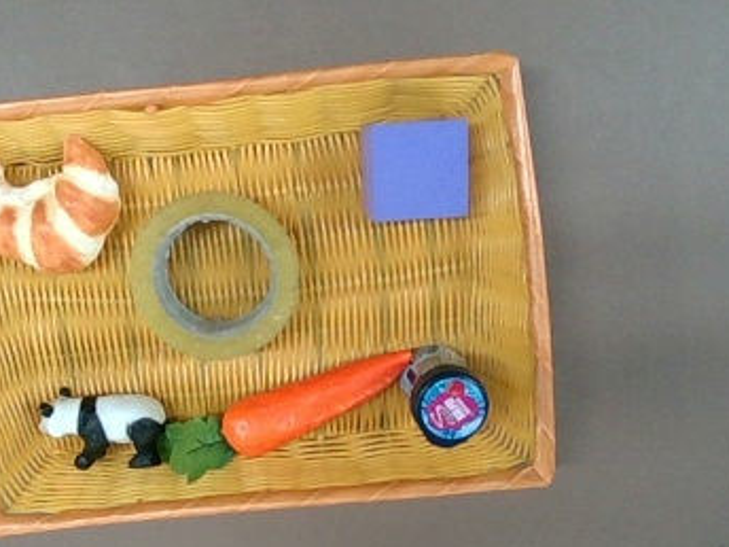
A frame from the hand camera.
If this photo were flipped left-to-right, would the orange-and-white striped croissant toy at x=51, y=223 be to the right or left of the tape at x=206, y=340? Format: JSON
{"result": "right"}
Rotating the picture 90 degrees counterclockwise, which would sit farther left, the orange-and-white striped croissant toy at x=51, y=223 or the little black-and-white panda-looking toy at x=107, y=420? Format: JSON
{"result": "the orange-and-white striped croissant toy"}
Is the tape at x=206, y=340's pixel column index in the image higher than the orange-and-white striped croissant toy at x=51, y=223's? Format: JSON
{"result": "yes"}
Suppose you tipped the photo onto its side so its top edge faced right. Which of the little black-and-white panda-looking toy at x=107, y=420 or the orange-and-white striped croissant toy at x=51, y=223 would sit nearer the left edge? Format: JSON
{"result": "the little black-and-white panda-looking toy"}
